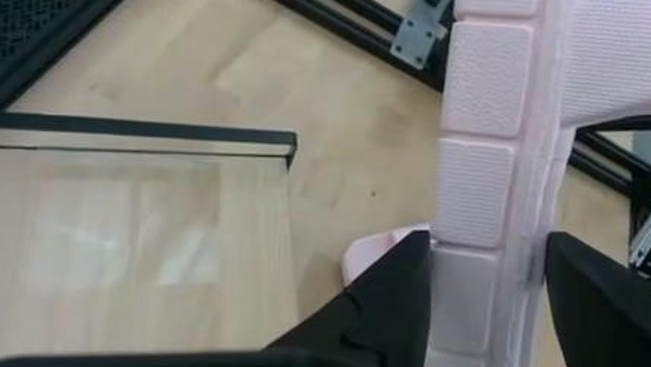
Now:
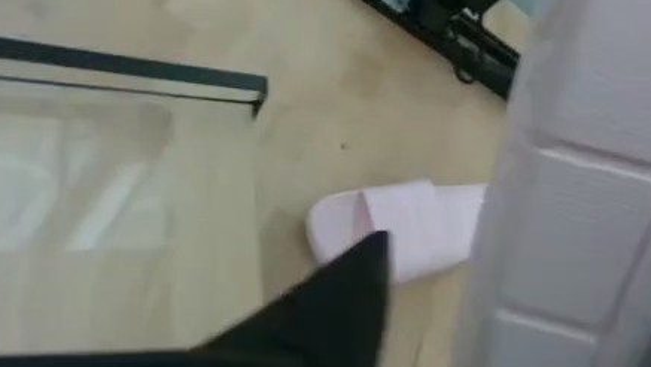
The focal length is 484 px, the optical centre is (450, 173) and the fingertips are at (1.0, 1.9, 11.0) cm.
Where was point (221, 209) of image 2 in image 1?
[261, 249]
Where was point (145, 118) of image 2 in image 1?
[196, 175]
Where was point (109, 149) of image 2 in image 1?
[168, 203]
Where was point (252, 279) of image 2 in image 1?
[289, 308]
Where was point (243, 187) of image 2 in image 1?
[279, 229]
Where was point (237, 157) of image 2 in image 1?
[274, 205]
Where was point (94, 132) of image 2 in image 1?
[156, 189]
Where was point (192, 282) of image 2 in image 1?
[239, 312]
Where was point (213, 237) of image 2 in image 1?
[255, 273]
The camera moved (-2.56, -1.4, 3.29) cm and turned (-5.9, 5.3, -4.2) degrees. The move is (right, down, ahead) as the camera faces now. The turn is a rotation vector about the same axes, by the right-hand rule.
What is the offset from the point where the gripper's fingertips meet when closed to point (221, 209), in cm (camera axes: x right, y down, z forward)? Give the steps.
Same point in image 1: (261, 249)
Lens distortion: small
With the camera's turn undone = (261, 249) rotated by (5.9, -5.3, 4.2) degrees = (206, 185)
Parallax in y = 185 - 209 = -24 px
Pixels from centre = 185 - 173 = 12 px
Depth = (focal length * move down - pixels from centre * move ahead) / parallax = (484 * (-1.4) - 12 * 3.29) / (-24) = (-677.6 - 39.48) / (-24) = -717.08 / (-24) = 29.9 cm
Right of the camera ≈ -14.3 cm
Down from the camera ≈ 2.3 cm
From the fingertips = (right, down, depth) - fingertips = (-14.3, 2.3, 29.9) - (1.0, 1.9, 11.0) = (-15.3, 0.4, 18.9) cm
If I closed now, would that point be between the fingertips? no
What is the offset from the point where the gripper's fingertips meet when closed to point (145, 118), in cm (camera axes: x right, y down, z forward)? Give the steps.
Same point in image 1: (196, 175)
Lens distortion: small
With the camera's turn undone = (196, 175) rotated by (5.9, -5.3, 4.2) degrees = (136, 102)
Parallax in y = 102 - 118 = -16 px
Pixels from centre = 102 - 173 = -71 px
Depth = (focal length * move down - pixels from centre * move ahead) / parallax = (484 * (-1.4) - (-71) * 3.29) / (-16) = (-677.6 - (-233.59)) / (-16) = -444.01 / (-16) = 27.8 cm
Right of the camera ≈ -17.7 cm
Down from the camera ≈ -3.2 cm
From the fingertips = (right, down, depth) - fingertips = (-17.7, -3.2, 27.8) - (1.0, 1.9, 11.0) = (-18.7, -5.1, 16.8) cm
If I closed now, would that point be between the fingertips? no
